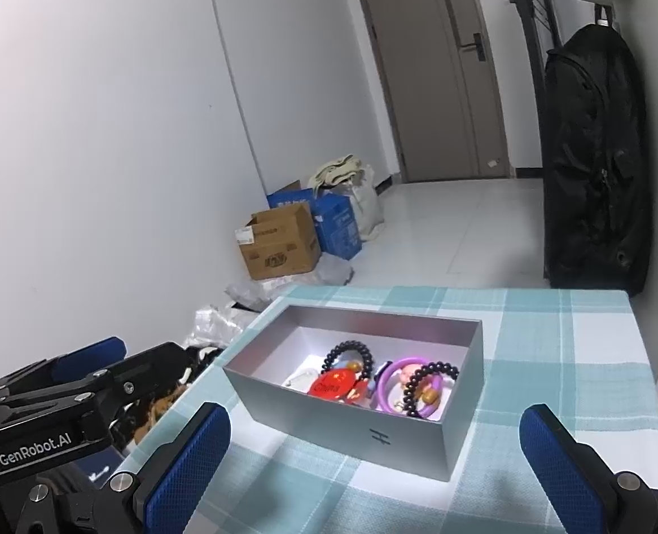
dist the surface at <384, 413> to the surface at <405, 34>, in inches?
Estimated: 104.7 in.

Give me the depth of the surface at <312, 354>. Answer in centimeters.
I'd say 34.8 cm.

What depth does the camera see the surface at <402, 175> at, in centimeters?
Looks like 267.1 cm.

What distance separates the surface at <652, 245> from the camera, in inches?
About 13.5 in from the camera.

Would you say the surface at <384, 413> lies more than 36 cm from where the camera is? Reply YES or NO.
NO

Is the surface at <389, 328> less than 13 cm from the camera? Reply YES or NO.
NO

